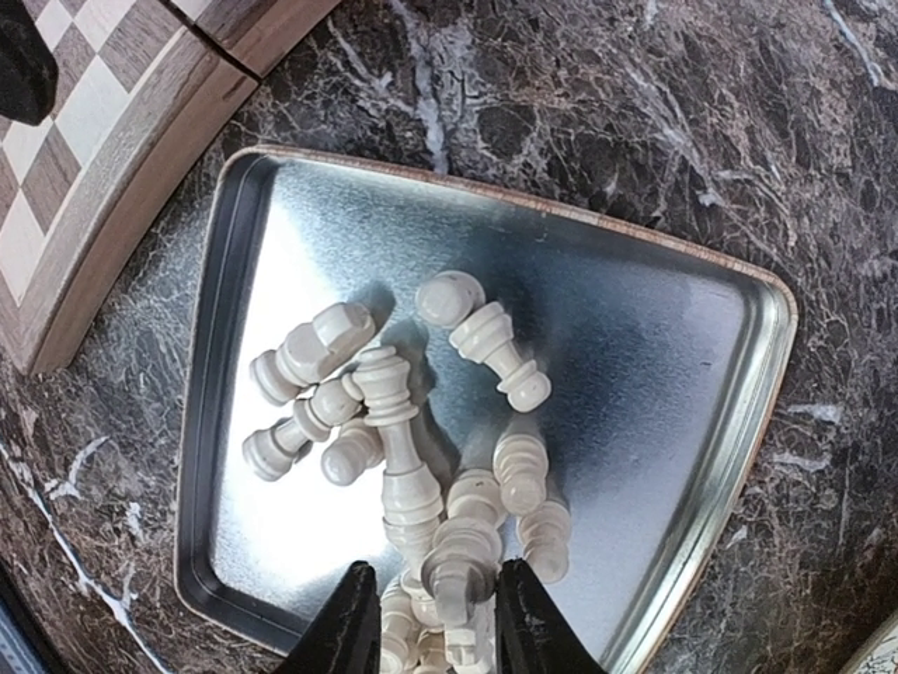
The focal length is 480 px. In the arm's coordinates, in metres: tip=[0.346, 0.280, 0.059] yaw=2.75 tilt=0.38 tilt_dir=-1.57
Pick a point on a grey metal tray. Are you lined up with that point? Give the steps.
Grey metal tray: pixel (662, 336)
Going straight down, the gripper lands at: (438, 582)
Error right in the picture ≈ 0.056 m
Error up in the picture ≈ 0.049 m
Picture right, in the arm's axes = (cos(yaw), sin(yaw)) = (cos(2.75), sin(2.75)) = (-0.924, 0.382)
Picture up, in the arm's axes = (-sin(yaw), cos(yaw)) = (-0.382, -0.924)
Move = error right · picture right + error up · picture up = 0.056 · (-0.924, 0.382) + 0.049 · (-0.382, -0.924) = (-0.070, -0.024) m
New position = tip + move = (0.346, 0.280) + (-0.070, -0.024) = (0.276, 0.256) m
Distance to move = √((-0.070)² + (-0.024)²) = 0.074 m
Lined up (within 0.02 m)? 0.074 ≥ 0.02, so no
